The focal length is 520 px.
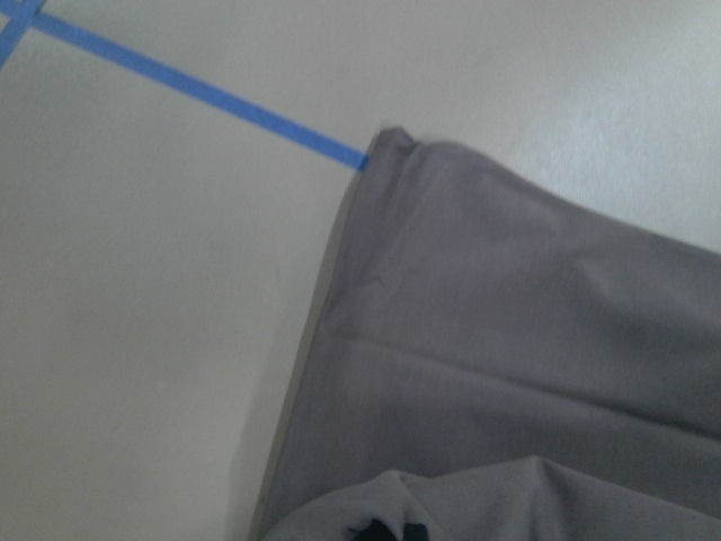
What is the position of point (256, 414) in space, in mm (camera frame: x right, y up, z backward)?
(-47, -64, -238)

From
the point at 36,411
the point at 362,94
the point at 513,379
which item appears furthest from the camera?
the point at 362,94

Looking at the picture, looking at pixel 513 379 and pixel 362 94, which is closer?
pixel 513 379

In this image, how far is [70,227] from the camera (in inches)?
9.54

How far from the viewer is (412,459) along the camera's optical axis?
0.243 m

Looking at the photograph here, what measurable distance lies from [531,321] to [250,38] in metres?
0.207

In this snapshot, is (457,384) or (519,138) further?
(519,138)

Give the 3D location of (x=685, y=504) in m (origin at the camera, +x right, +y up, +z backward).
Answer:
(0.160, -0.114, -0.258)

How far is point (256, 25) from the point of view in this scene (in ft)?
0.911

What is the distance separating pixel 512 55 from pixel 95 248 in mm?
242

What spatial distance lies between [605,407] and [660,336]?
0.049m

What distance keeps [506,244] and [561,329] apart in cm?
5.1

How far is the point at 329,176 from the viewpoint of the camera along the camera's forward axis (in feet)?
0.875

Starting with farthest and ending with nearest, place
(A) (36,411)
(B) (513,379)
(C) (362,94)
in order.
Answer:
(C) (362,94) → (B) (513,379) → (A) (36,411)

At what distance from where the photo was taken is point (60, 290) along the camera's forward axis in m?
0.236

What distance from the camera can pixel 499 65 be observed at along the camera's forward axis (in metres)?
0.294

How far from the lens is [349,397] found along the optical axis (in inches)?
9.59

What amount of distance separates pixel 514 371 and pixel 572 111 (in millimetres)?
151

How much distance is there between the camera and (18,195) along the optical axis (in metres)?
0.242

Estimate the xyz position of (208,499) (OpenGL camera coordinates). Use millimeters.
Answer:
(-66, -98, -228)

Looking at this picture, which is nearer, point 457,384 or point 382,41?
point 457,384

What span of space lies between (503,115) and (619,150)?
2.75 inches

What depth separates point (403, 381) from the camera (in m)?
0.249
